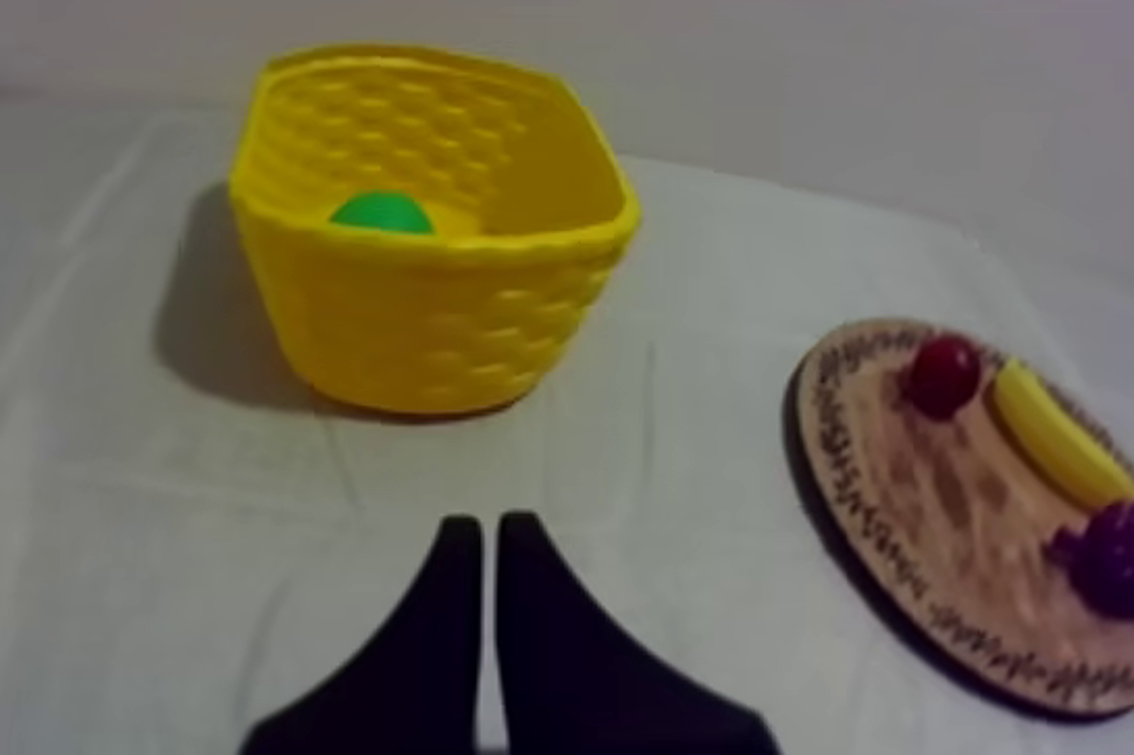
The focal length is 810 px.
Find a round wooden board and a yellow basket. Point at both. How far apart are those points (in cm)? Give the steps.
Round wooden board: at (949, 514), depth ≈ 41.0 cm
Yellow basket: at (425, 321), depth ≈ 34.5 cm
Difference across the image ≈ 31.8 cm
Depth difference = 41.0 − 34.5 = 6.5 cm
Distance = √(difference across the image² + depth difference²) = √(31.8² + 6.5²) = 32.5 cm
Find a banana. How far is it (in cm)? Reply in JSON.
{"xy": [1060, 446], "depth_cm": 43.5}
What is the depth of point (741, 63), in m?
0.639
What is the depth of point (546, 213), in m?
0.472
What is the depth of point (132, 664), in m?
0.272
